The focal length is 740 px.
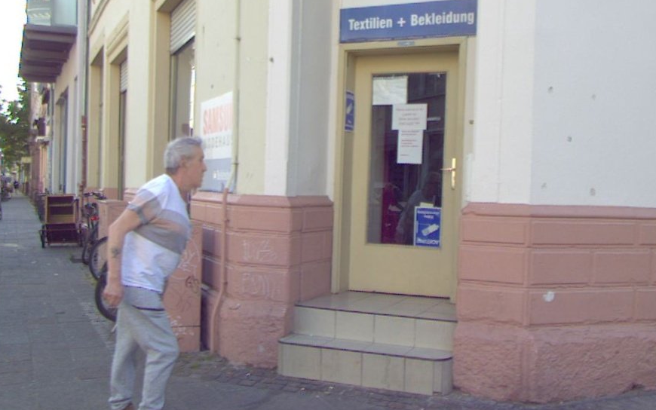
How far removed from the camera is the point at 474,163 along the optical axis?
5049mm

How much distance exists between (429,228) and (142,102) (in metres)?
4.78

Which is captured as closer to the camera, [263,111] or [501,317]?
[501,317]

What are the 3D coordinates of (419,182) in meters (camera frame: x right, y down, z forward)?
(1.39, -0.33, 11.42)

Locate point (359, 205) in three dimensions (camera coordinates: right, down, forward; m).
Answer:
(0.27, 0.00, 6.51)

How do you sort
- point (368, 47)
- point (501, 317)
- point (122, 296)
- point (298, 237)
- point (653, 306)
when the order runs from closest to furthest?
point (122, 296) → point (501, 317) → point (653, 306) → point (298, 237) → point (368, 47)

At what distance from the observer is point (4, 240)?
49.3 ft

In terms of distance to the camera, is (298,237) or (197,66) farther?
(197,66)

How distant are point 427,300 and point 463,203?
1433mm

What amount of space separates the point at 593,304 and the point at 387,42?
267 cm

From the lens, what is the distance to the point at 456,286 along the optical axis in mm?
5039

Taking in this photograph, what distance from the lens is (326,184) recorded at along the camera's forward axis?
635 cm

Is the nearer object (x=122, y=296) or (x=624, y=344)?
(x=122, y=296)

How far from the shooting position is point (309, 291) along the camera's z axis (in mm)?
6075

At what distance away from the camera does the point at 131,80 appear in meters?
10.4

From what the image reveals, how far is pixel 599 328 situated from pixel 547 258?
1.99 feet

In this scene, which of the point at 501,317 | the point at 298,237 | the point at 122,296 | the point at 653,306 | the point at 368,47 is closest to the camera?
the point at 122,296

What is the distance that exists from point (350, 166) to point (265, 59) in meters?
1.37

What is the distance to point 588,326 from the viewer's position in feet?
16.7

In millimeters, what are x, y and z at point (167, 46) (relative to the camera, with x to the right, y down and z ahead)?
(-2047, -1938, 9387)

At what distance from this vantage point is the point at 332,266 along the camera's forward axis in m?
6.53

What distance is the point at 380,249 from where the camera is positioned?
6.46 m

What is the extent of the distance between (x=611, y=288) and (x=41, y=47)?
1783 cm
